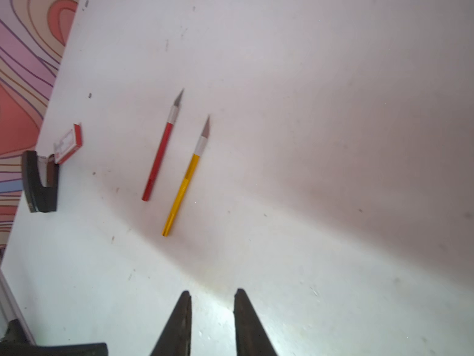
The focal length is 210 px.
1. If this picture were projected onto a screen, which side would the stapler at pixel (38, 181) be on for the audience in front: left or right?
left
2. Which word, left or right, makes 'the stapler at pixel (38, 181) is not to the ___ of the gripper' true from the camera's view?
right
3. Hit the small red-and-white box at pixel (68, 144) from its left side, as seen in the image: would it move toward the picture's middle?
yes
